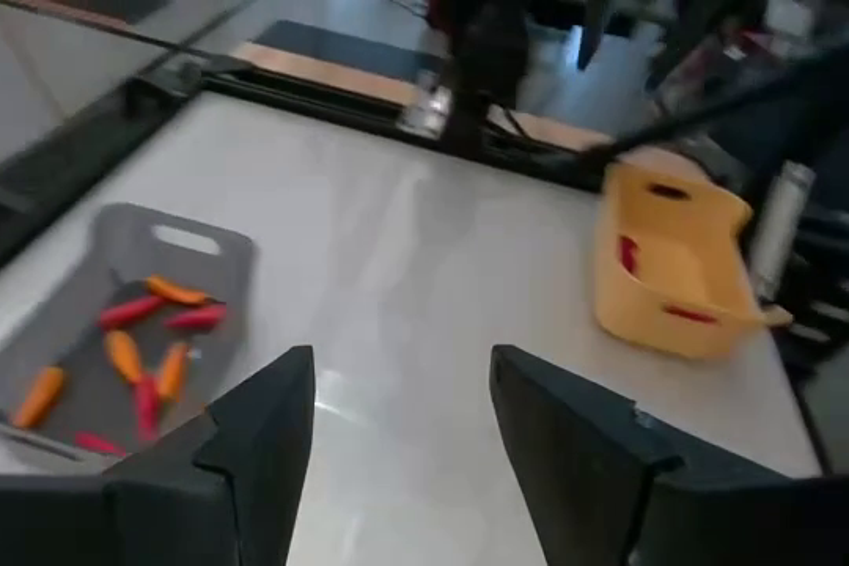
How far ahead of the fingertips is the pale yellow plastic bin located at (675,304), measured along the gripper's pointing direction? 12 in
How much approach distance remains between the fingertips and the red pepper located at (137,308)? 12 in
Left or right of the claw is the pale yellow plastic bin located at (675,304)? Right
My fingers vs the red pepper located at (137,308): how far apart, left to right? Left 8 in
